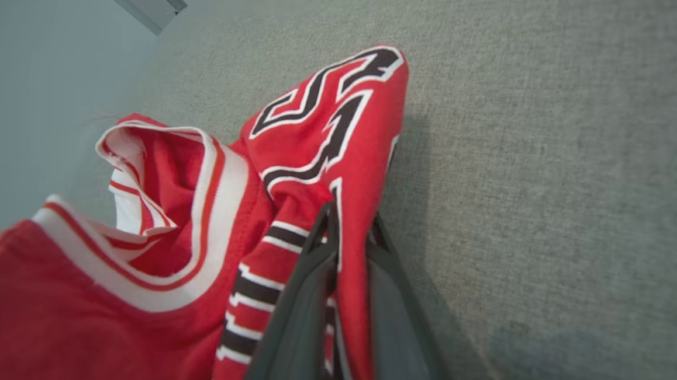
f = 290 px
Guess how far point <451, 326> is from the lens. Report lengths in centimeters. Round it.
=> I'd estimate 10 cm.
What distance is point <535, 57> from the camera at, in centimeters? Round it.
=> 12 cm, roughly.
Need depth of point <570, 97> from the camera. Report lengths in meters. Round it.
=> Estimated at 0.11 m.
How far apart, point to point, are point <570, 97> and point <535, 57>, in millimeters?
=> It comes to 24 mm.
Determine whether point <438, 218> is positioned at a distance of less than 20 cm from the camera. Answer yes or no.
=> yes
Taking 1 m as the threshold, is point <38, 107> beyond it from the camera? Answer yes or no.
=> no
